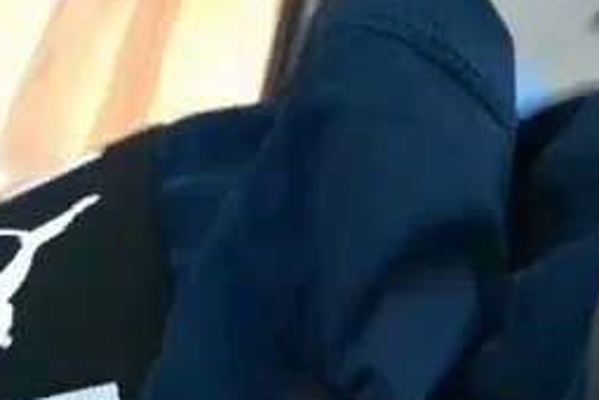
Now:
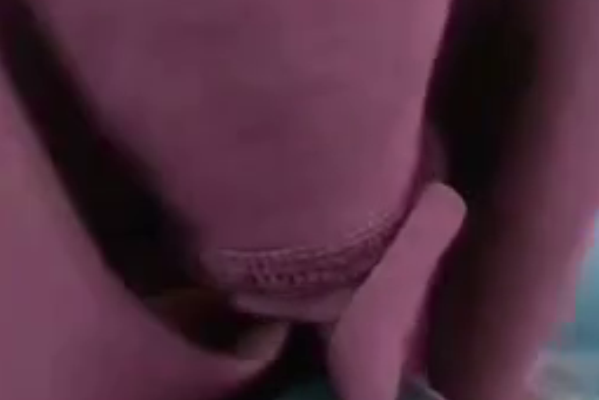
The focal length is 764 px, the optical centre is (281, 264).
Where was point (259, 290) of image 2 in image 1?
moved
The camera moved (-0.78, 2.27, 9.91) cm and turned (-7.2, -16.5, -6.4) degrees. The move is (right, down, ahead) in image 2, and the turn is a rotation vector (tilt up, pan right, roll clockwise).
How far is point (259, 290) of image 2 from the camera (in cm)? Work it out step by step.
Match in image 1: it moved, so can't triangulate
Depth by eye ≈ 10.0 cm
